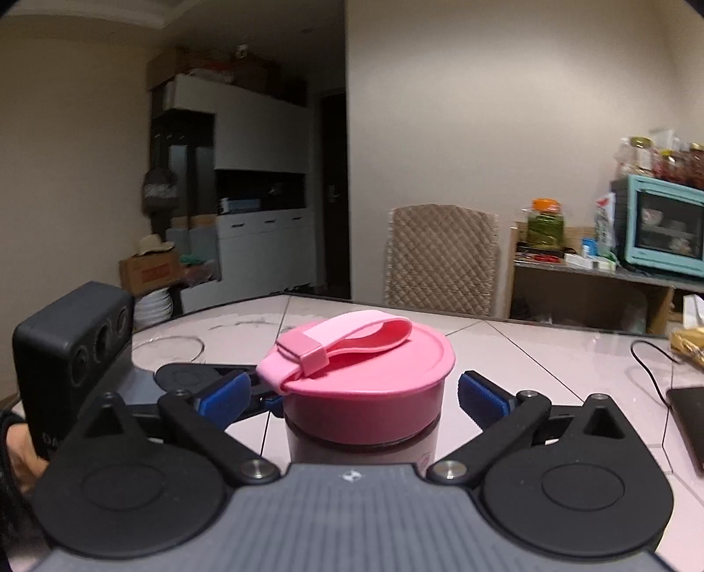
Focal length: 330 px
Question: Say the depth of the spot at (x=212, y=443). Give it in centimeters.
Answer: 6.4 cm from the camera.

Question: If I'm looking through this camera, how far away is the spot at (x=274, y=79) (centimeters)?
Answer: That's 236.6 cm.

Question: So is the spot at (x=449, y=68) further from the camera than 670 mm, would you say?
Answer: Yes

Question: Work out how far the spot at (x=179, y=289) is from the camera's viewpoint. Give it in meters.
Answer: 2.013 m from the camera.

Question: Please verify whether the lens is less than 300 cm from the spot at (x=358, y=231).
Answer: Yes

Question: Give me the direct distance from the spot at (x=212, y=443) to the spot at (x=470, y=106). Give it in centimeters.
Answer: Somewhere around 142.0 cm.

